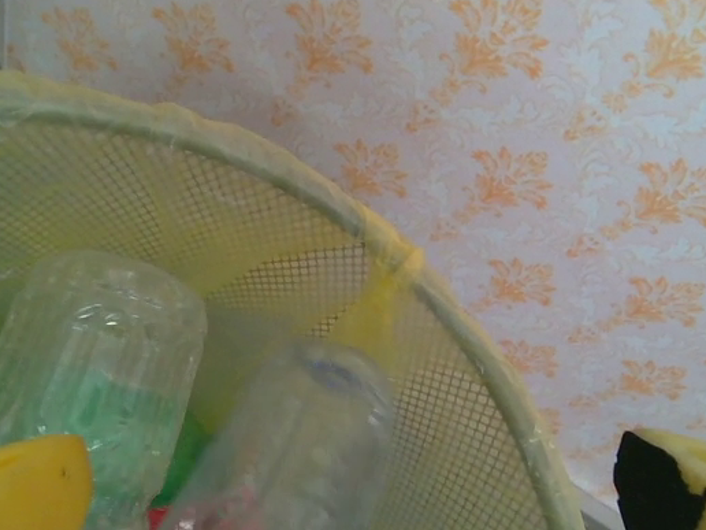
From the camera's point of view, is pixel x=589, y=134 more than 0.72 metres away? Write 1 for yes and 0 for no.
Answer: 0
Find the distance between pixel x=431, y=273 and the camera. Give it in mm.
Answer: It's about 174 millimetres away.
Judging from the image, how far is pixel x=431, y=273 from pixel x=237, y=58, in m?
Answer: Approximately 0.237 metres.
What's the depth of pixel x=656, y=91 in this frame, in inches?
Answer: That's 10.9 inches.
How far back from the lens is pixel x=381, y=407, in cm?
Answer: Its depth is about 19.3 centimetres.
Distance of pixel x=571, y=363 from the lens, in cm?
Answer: It's 45.3 centimetres away.
